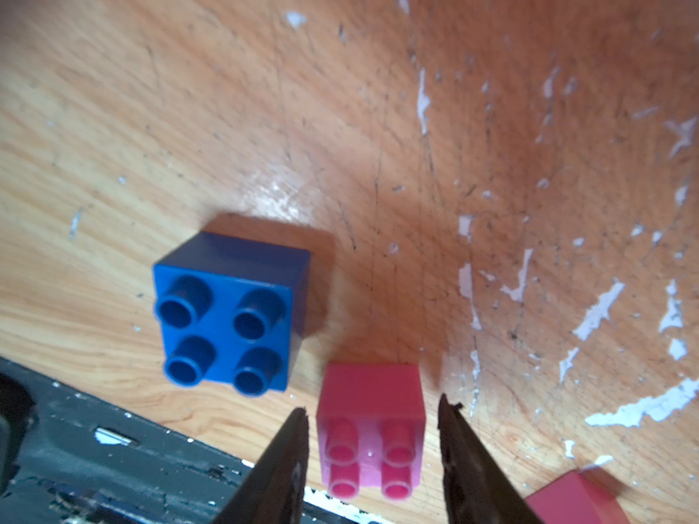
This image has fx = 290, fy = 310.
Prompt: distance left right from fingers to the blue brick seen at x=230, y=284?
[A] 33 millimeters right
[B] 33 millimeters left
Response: B

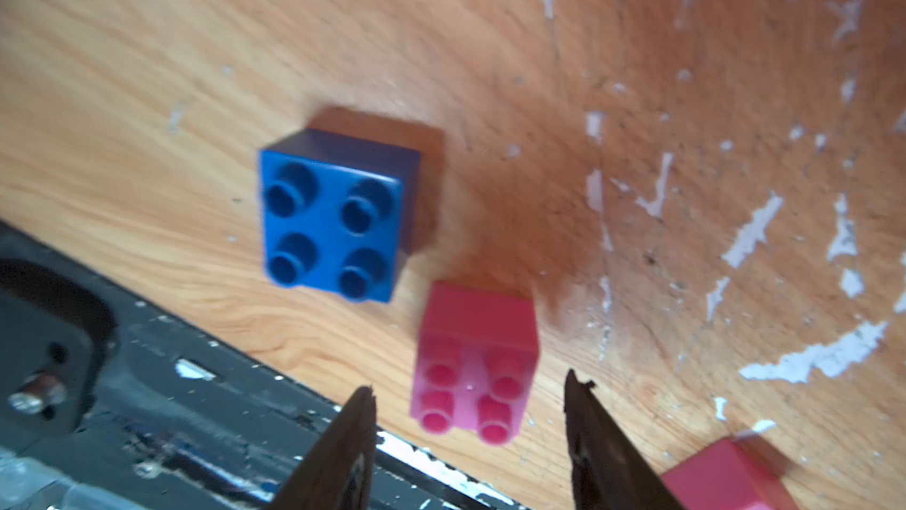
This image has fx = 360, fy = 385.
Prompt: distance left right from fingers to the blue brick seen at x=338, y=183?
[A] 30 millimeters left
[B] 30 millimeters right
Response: A

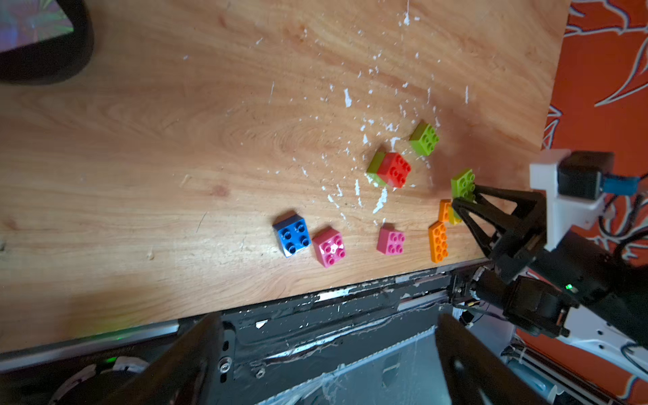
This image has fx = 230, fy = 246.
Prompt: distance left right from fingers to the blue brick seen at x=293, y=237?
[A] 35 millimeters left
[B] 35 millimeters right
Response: A

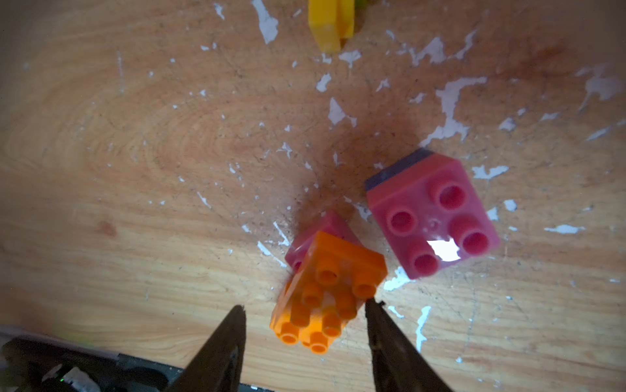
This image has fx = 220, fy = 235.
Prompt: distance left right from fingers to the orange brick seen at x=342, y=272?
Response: 13 millimeters right.

